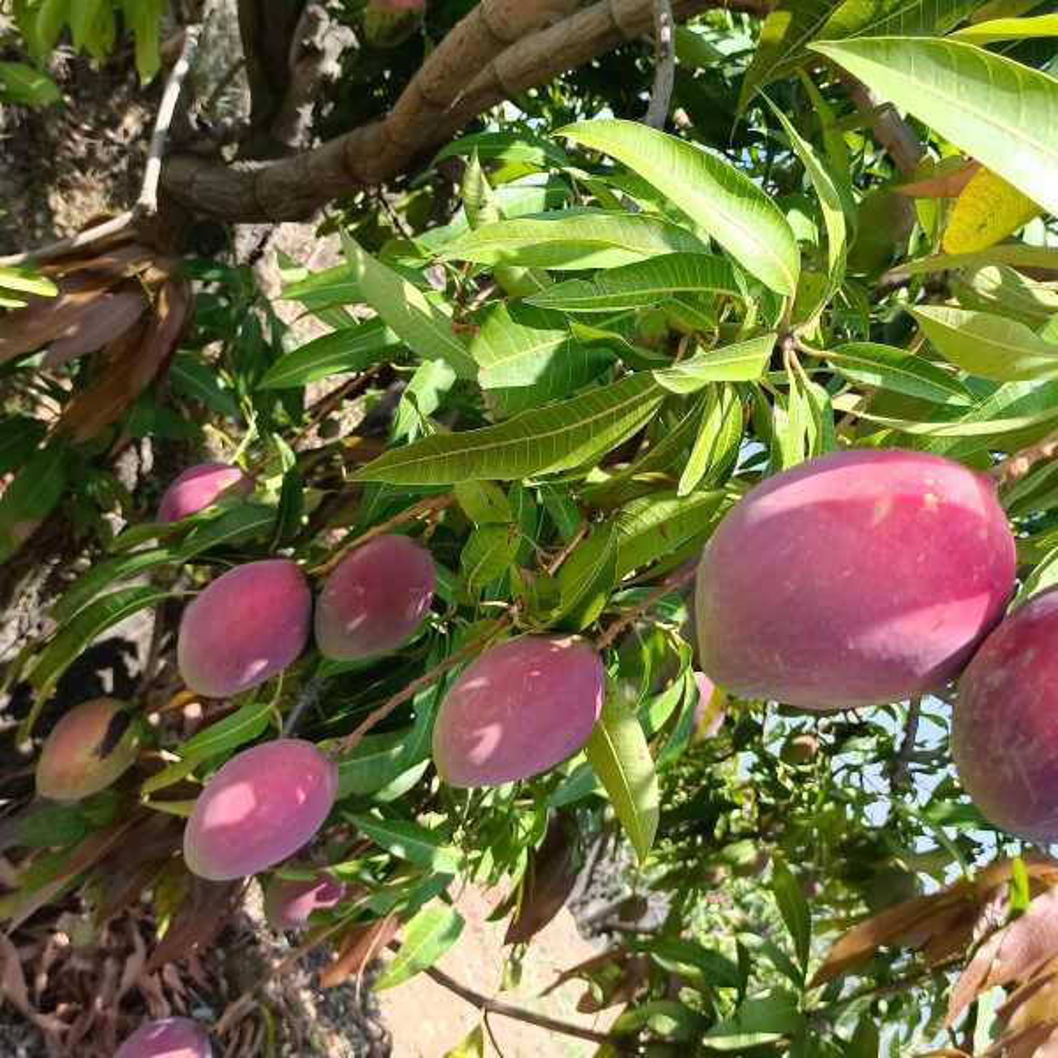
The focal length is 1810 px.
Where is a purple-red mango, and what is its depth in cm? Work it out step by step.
Position in the image: (852, 581)
Endpoints: (700, 637), (1007, 524)
Size in pixels = √((1007 − 700)² + (637 − 524)²) = 327 px
Real size ≈ 13.0 cm
Distance = focal length × real size ÷ size in pixels = 1810 × 13.0 ÷ 327 = 72.0 cm
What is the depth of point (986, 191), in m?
0.802
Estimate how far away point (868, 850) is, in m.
1.605
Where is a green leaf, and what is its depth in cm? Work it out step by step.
Position in the image: (522, 441)
Endpoints: (353, 476), (660, 399)
Size in pixels = √((660 − 353)² + (476 − 399)²) = 317 px
Real size ≈ 14.0 cm
Distance = focal length × real size ÷ size in pixels = 1810 × 14.0 ÷ 317 = 79.9 cm
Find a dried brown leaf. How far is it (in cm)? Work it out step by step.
Position in the image: (129, 365)
Endpoints: (73, 438), (189, 288)
Size in pixels = √((189 − 73)² + (438 − 288)²) = 190 px
Real size ≈ 13.4 cm
Distance = focal length × real size ÷ size in pixels = 1810 × 13.4 ÷ 190 = 127.7 cm
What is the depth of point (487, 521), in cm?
91.5
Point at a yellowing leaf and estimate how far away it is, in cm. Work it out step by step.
Position in the image: (986, 214)
Endpoints: (944, 245), (1018, 191)
Size in pixels = √((1018 − 944)² + (245 − 191)²) = 92 px
Real size ≈ 4.1 cm
Distance = focal length × real size ÷ size in pixels = 1810 × 4.1 ÷ 92 = 80.7 cm
